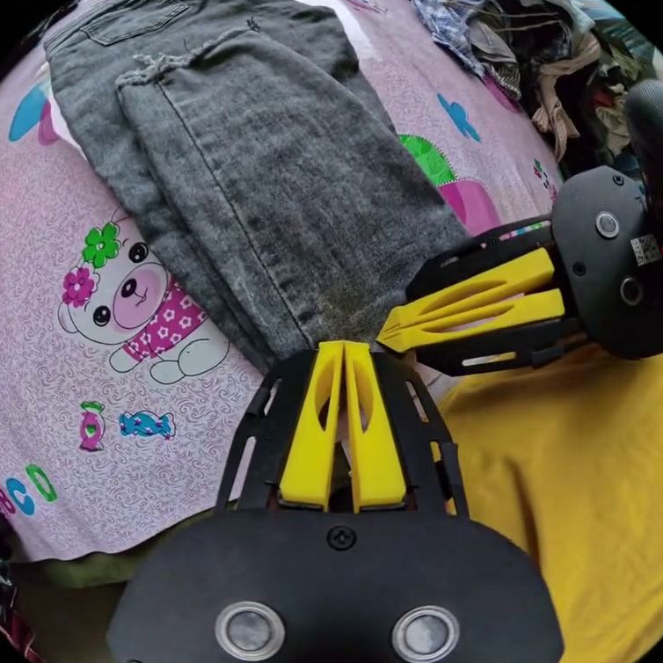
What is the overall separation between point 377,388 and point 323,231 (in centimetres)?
10.9

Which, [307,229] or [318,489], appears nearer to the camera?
[318,489]

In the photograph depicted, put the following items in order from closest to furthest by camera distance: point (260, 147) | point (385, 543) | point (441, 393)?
point (385, 543) < point (260, 147) < point (441, 393)

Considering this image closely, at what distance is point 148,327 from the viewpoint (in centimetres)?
14.5

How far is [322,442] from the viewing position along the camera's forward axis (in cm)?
7.4

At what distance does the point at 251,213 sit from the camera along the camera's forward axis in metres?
0.139

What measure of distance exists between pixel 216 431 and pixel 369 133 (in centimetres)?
25.0

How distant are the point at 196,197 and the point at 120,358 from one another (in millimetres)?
121

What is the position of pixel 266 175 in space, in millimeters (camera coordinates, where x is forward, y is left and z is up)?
(138, 41, 100)

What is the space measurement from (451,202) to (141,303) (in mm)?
294

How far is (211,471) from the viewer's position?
15.8 cm

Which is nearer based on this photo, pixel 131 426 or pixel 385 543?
pixel 385 543

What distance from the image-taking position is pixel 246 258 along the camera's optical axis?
0.472 ft

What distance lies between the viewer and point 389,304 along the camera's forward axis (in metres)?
0.176

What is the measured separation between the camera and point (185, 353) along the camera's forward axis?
15.4cm

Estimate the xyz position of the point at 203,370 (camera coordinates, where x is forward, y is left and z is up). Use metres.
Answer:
(0.159, 0.090, -0.026)

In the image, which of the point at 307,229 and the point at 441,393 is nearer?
the point at 307,229

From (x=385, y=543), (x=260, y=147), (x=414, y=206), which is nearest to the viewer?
(x=385, y=543)

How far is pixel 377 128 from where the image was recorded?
0.153m

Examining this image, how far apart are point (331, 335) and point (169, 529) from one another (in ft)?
0.719

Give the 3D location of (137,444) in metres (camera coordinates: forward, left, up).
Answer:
(0.139, 0.147, -0.081)

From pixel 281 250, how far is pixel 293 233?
13 millimetres

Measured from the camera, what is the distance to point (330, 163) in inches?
5.89
